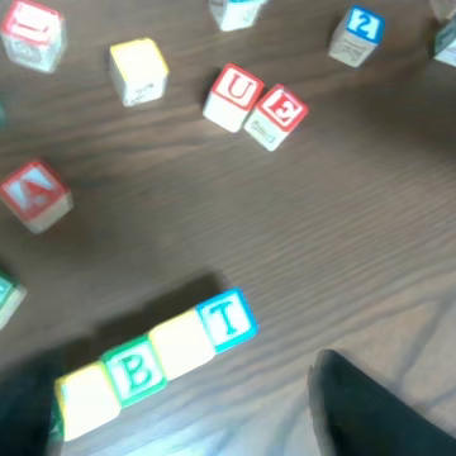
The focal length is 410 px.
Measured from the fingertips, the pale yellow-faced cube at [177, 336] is 0.145 metres away.
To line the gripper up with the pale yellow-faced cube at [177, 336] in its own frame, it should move 0.004 metres left and 0.088 metres down.
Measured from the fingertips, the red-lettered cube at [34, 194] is 0.181 metres away.
